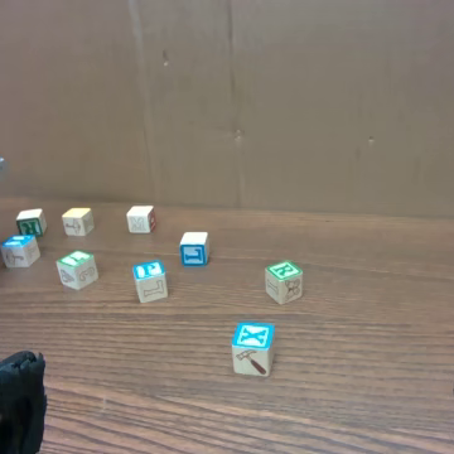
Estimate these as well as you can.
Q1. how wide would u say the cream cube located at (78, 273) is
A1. ~3.9cm

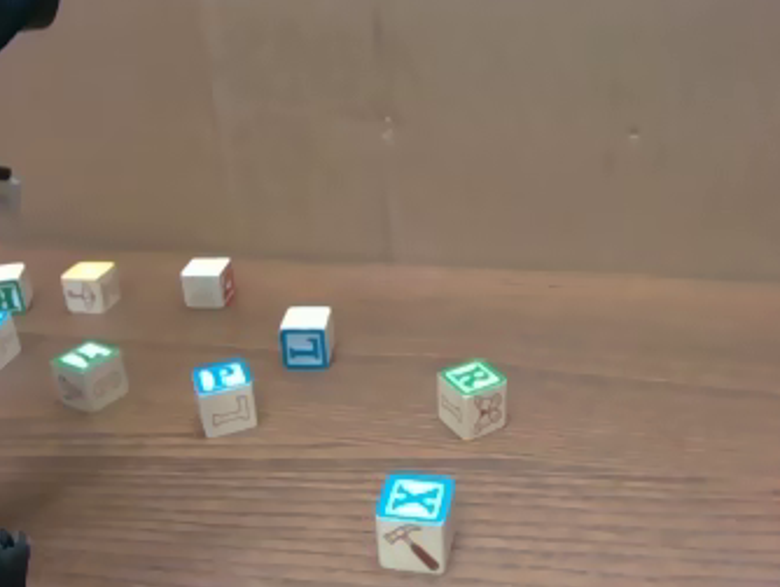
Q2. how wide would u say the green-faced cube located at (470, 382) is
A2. ~3.8cm

